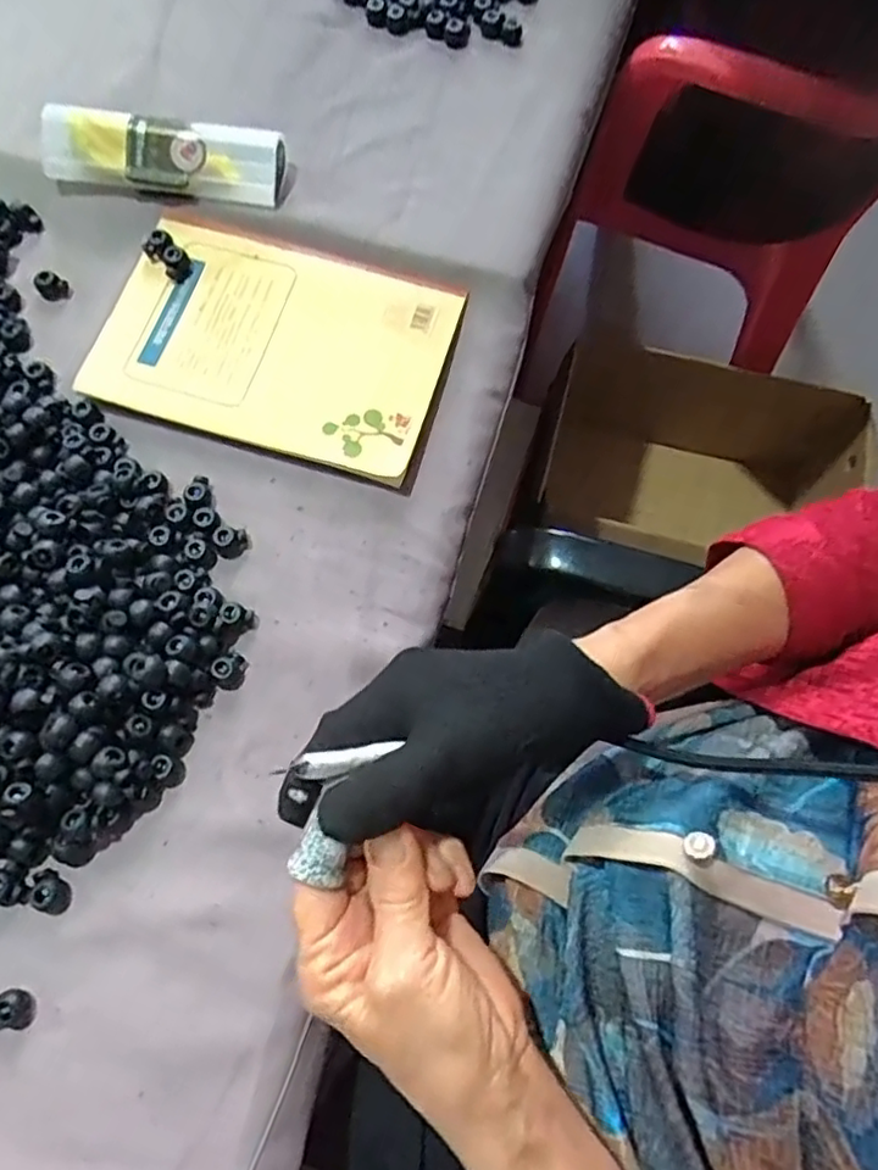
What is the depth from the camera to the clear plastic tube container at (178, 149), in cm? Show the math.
Edge pixels: (40, 138), (287, 170)
True span parallel to the image plane ≈ 15.9 cm
Span in pixels = √((287 - 40)² + (170 - 138)²) = 249 px
Focal length ≈ 730 px
Depth = focal length × true span / span in pixels = 730 × 15.9 / 249 = 46.6 cm
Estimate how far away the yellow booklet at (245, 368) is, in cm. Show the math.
Edge pixels: (116, 300), (437, 394)
True span parallel to the image plane ≈ 20.6 cm
Span in pixels = √((437 - 116)² + (394 - 300)²) = 334 px
Depth = focal length × true span / span in pixels = 730 × 20.6 / 334 = 45.0 cm
